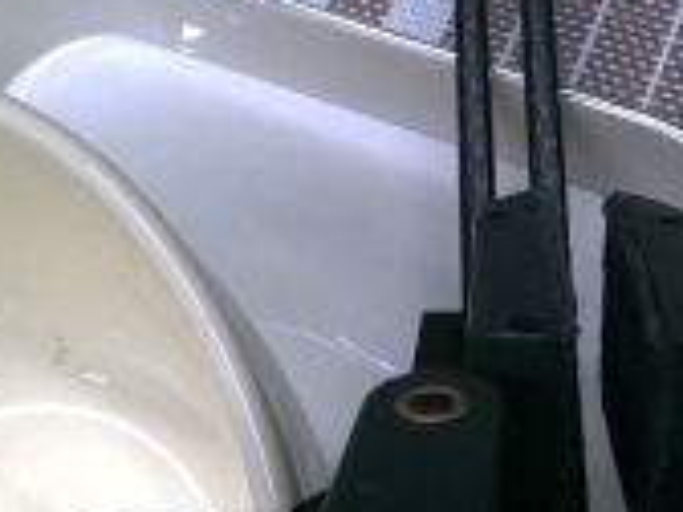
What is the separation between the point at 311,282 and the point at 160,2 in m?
0.055

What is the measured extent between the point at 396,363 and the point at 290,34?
56 mm

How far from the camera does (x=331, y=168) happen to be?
0.152 metres

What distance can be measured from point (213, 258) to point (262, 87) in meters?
0.031

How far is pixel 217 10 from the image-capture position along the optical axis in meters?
0.151

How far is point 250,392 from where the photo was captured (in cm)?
6.3

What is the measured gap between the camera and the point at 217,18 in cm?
15.3

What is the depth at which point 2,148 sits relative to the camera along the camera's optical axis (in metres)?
0.092

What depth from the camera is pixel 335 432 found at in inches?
5.41

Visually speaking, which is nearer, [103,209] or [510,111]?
[103,209]

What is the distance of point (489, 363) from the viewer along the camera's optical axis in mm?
78

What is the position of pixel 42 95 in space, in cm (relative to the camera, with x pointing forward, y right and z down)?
(17.1, -5.3, -2.9)

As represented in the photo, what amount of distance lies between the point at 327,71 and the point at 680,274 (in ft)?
0.266

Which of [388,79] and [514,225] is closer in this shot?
[514,225]

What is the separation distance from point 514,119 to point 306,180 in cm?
3.9

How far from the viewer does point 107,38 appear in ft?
0.558

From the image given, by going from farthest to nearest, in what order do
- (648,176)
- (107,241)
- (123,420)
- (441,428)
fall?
(123,420)
(648,176)
(107,241)
(441,428)

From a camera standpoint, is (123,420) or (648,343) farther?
(123,420)

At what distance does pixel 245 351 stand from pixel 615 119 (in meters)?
0.072

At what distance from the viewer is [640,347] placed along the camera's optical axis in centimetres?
8.1

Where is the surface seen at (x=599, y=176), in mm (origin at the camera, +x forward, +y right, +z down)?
(121, 37, -11)

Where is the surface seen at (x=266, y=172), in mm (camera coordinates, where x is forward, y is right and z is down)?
(155, -12, -14)

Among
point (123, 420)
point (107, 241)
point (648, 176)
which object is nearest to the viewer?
point (107, 241)
